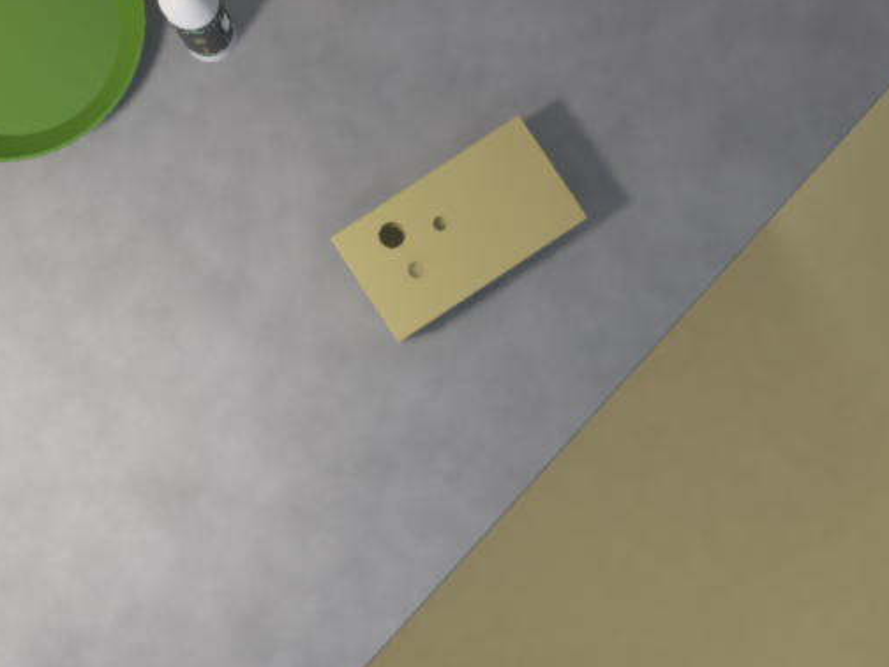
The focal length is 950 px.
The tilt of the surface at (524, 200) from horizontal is 0°.
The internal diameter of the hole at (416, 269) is 14 millimetres.
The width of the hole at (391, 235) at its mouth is 21 millimetres.
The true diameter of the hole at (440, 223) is 12 millimetres.
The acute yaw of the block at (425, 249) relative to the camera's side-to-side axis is 34°.
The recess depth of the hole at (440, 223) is 8 millimetres.
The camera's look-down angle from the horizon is 87°.
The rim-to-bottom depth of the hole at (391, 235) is 29 millimetres.
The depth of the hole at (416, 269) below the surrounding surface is 5 millimetres.
